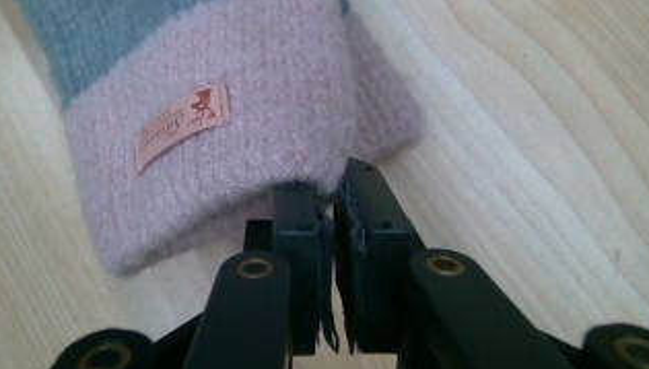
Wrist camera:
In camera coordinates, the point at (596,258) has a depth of 0.164 meters.
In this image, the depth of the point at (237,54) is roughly 0.095 meters.
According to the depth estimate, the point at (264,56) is 0.095 meters from the camera.
